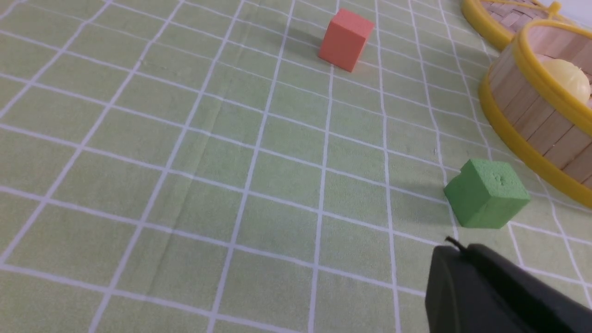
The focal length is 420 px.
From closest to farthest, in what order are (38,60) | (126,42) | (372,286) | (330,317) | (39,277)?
(39,277), (330,317), (372,286), (38,60), (126,42)

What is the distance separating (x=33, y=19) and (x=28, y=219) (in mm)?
175

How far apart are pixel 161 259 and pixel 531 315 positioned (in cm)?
16.8

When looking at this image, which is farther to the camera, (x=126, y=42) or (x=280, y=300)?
(x=126, y=42)

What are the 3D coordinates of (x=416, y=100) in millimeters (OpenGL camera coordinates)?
(109, 66, -385)

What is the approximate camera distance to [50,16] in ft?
1.004

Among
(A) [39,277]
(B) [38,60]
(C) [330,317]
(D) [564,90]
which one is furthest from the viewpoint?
(D) [564,90]

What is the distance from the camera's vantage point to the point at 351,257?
24.2cm

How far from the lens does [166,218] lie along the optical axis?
223 mm

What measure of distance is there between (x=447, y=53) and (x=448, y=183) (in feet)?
0.760

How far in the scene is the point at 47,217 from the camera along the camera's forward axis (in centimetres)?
20.4

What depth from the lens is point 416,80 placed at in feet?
1.343

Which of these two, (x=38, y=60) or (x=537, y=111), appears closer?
(x=38, y=60)

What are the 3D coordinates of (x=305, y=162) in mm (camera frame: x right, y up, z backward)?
(4, 6, -284)

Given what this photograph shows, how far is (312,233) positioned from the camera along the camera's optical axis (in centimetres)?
24.6

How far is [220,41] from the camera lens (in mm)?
351

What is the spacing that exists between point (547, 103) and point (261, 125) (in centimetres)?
23.7

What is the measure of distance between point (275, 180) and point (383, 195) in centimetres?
7.6

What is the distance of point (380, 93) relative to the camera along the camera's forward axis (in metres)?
0.374

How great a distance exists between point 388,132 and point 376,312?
0.158 meters

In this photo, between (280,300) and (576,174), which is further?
(576,174)

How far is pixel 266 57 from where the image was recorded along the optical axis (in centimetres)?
35.6

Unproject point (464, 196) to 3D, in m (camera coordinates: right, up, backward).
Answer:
(0.114, -0.017, -0.289)
